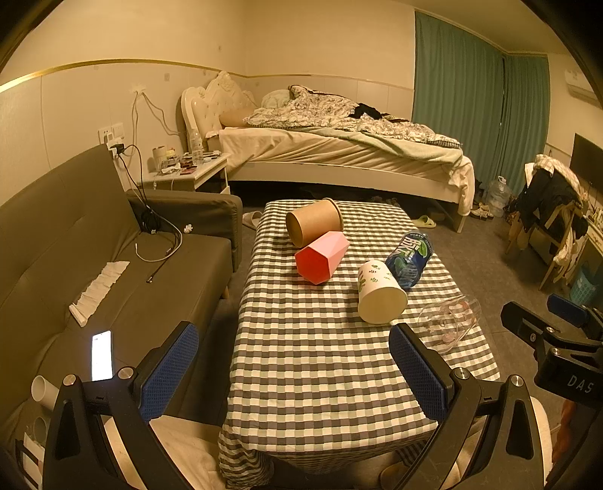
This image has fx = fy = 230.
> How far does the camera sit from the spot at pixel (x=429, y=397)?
6.4 centimetres.
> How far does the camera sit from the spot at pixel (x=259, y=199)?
176.8 centimetres.
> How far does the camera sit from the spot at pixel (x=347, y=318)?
32.8 centimetres.
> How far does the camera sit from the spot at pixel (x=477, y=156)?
234.0 centimetres.
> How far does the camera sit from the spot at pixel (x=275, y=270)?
40.4 centimetres.
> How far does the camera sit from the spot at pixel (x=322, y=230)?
42.6 centimetres.
